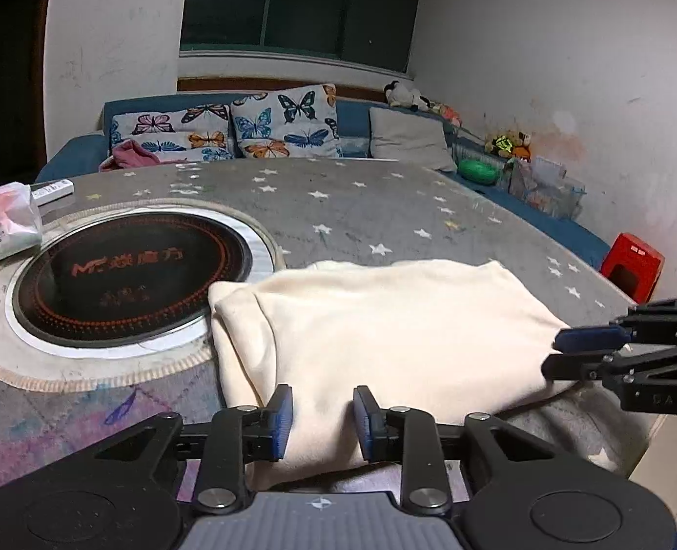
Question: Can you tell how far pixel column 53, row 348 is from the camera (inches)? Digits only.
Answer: 7.6

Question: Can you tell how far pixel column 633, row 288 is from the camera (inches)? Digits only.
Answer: 53.8

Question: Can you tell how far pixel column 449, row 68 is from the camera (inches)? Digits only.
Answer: 101.4

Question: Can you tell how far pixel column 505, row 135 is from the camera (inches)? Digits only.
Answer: 86.8

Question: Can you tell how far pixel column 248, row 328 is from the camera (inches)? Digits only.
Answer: 8.4

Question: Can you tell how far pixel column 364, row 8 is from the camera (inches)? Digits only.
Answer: 98.6

